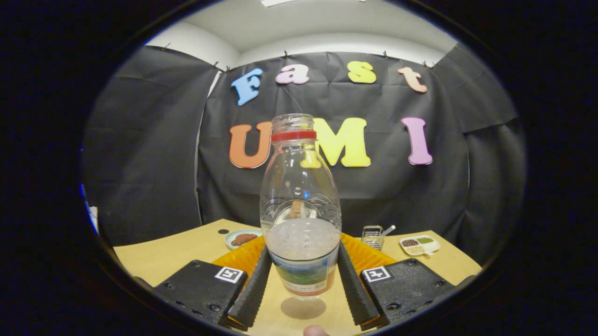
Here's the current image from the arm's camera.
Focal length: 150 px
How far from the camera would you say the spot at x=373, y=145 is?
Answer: approx. 69.1 centimetres
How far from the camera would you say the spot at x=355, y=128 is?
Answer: approx. 72.0 centimetres
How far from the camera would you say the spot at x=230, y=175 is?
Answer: approx. 87.7 centimetres
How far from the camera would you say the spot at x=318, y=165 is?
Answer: approx. 9.8 centimetres
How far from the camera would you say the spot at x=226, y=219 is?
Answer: approx. 88.5 centimetres
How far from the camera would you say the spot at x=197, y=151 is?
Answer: approx. 97.2 centimetres
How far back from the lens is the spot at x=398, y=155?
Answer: approx. 65.0 centimetres
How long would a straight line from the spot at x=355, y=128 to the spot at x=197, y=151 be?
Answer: approx. 111.5 centimetres
